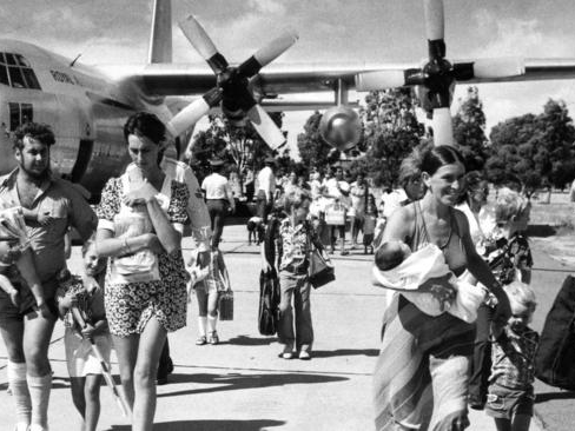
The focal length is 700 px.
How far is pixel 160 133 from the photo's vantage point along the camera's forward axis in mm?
3887

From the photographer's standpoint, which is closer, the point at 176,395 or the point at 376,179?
the point at 176,395

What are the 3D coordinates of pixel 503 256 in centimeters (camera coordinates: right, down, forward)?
(163, 31, 530)

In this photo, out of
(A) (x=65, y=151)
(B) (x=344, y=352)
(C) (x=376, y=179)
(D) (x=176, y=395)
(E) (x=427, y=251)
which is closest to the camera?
(E) (x=427, y=251)

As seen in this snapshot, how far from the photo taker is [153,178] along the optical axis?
13.0 ft

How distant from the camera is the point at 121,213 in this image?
153 inches

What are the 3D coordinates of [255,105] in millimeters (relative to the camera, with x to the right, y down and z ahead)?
(-663, -2249, 14174)

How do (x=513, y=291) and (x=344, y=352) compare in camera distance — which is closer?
(x=513, y=291)

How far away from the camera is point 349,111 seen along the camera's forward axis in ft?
48.8

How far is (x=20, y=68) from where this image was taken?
12.2m

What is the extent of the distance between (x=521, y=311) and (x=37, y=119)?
33.1 ft

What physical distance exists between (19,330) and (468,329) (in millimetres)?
2584

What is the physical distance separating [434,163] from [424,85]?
8.49 m

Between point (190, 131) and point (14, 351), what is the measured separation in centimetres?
1578

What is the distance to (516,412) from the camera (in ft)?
13.4

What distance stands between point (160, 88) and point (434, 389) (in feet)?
53.0

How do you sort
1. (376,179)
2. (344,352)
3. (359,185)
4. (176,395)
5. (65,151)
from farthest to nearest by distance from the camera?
1. (376,179)
2. (359,185)
3. (65,151)
4. (344,352)
5. (176,395)

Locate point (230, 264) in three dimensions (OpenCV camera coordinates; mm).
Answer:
(-1060, 906, 12858)

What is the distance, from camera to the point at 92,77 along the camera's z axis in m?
15.6

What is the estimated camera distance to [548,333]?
360cm

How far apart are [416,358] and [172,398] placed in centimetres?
252

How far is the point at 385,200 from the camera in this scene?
44.3 ft
